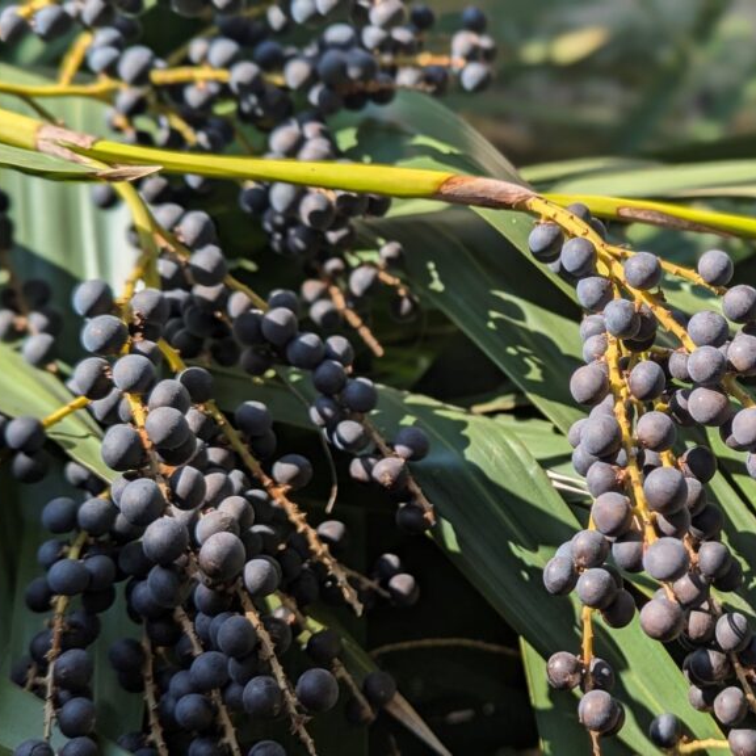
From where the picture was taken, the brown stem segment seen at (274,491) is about 345 millimeters away.
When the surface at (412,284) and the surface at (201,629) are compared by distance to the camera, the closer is the surface at (201,629).
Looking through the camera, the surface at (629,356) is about 337 millimeters away.
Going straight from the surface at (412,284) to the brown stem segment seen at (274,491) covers 91 millimeters.
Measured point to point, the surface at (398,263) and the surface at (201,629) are 118 millimeters apart.
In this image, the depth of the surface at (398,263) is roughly 417 millimeters.
